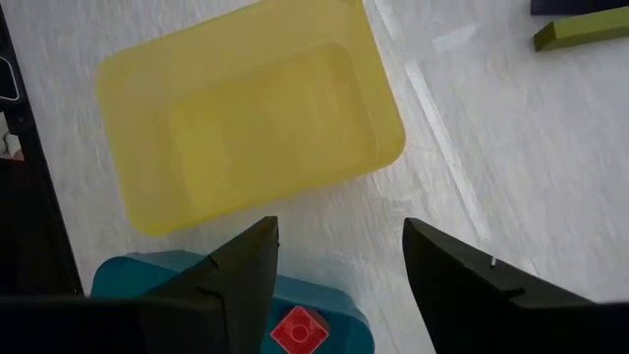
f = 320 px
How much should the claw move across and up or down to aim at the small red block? It needs 2.1 centimeters to the left and 13.1 centimeters down.
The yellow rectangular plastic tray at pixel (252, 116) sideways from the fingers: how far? Approximately 6.4 centimeters to the left.
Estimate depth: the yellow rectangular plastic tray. The camera is 27.4 centimeters from the yellow rectangular plastic tray.
